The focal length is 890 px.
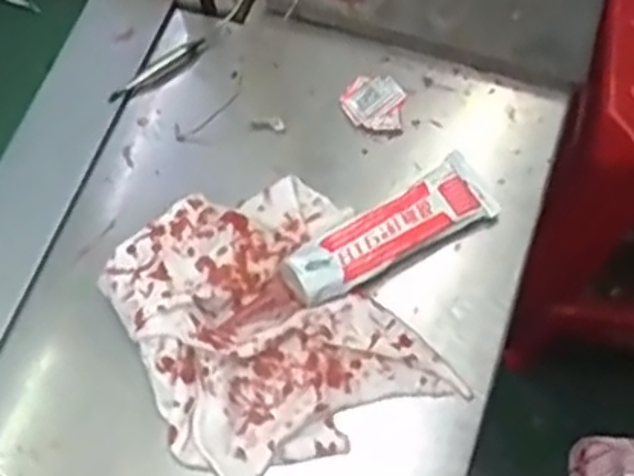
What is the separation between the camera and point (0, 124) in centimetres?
47.3

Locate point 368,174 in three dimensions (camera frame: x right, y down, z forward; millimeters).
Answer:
(26, -32, 449)

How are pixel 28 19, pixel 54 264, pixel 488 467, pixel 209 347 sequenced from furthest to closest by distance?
1. pixel 488 467
2. pixel 28 19
3. pixel 54 264
4. pixel 209 347

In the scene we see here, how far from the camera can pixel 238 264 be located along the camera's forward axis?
400mm

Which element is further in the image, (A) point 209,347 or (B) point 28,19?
(B) point 28,19

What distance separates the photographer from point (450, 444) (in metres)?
0.390

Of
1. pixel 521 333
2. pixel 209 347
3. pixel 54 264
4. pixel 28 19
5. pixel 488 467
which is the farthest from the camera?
pixel 488 467

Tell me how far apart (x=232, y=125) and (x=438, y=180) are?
111 millimetres

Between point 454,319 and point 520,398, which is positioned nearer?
point 454,319

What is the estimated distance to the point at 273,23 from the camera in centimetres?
48.5

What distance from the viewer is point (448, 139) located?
451 millimetres

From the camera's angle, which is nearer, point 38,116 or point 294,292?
point 294,292

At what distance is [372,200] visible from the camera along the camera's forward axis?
0.444 m

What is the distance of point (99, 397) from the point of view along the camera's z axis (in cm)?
40.1

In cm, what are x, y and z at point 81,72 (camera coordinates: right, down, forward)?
(-12.9, -9.0, 48.3)

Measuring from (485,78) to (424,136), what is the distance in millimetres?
48

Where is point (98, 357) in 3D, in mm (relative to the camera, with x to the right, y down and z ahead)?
(-101, 55, 409)

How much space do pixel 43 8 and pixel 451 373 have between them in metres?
0.308

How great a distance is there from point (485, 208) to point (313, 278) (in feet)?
0.316

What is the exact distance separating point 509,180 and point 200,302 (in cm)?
16.6

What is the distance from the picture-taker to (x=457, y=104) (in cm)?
46.3

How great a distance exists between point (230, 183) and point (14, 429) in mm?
154

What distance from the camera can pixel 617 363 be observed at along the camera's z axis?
105.3 cm
